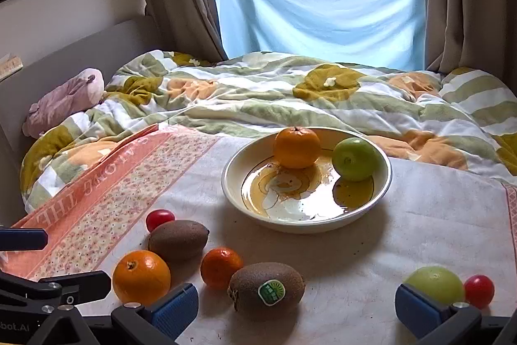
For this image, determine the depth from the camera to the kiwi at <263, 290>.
~9.2 inches
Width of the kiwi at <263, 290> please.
~2.4 inches
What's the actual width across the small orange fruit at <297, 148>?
~2.4 inches
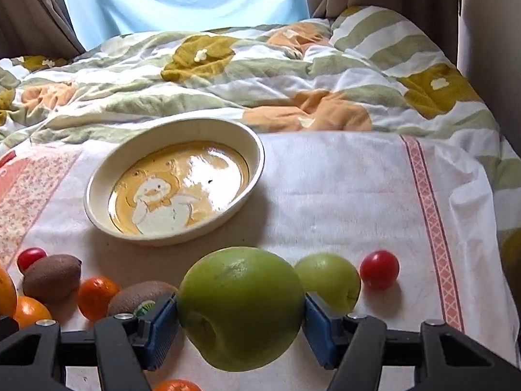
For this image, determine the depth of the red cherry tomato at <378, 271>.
~10.3 inches
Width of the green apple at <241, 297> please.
~1.8 inches
